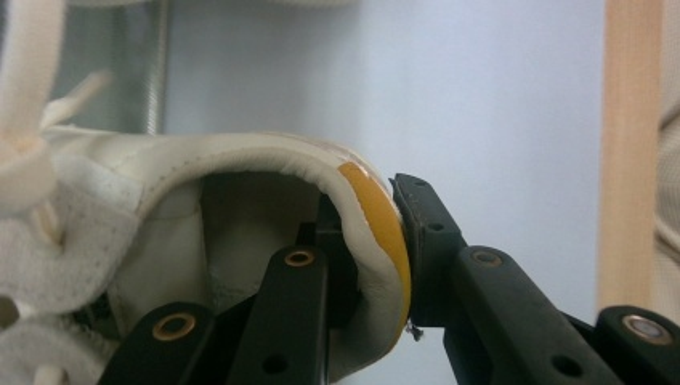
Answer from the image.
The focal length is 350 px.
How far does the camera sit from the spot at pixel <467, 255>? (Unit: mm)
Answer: 74 mm
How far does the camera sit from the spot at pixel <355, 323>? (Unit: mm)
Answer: 81 mm
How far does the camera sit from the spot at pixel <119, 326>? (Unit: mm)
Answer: 78 mm
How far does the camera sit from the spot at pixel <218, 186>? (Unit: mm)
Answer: 102 mm
